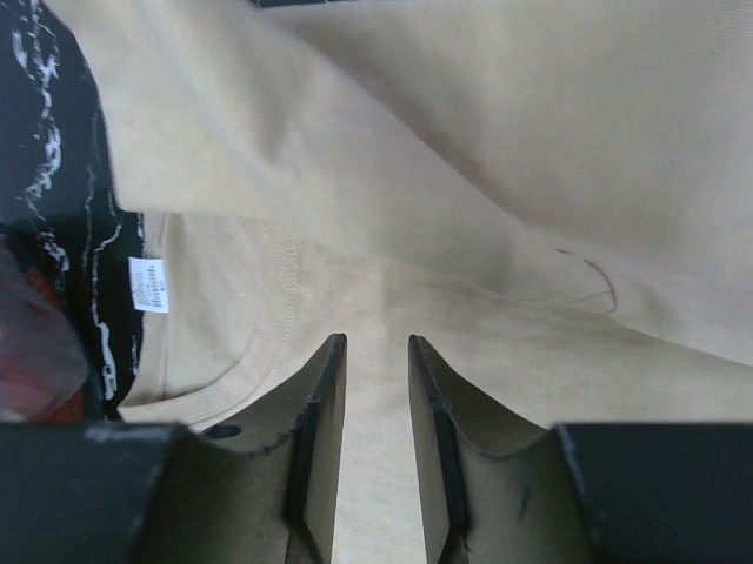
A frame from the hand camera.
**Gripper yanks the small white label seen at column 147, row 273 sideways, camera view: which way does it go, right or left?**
Right.

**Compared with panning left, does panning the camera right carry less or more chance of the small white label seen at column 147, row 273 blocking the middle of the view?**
Less.

